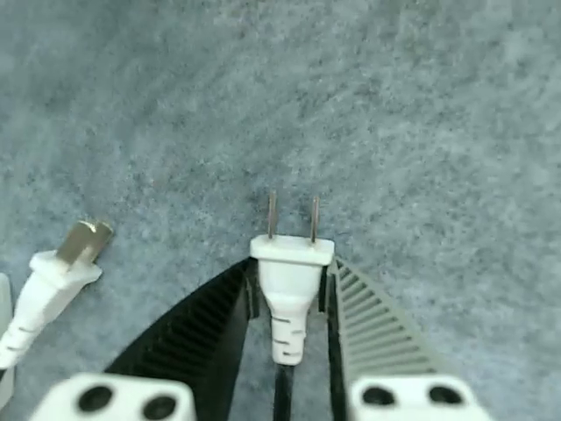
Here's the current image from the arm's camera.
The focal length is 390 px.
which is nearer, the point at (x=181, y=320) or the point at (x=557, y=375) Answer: The point at (x=181, y=320)
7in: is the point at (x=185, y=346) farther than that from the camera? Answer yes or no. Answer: No
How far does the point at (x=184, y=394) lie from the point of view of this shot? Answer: 2.9in
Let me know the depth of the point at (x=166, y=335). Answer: 3.6in
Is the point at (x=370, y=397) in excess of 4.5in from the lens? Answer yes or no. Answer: No
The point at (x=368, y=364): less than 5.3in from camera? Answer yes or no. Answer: Yes
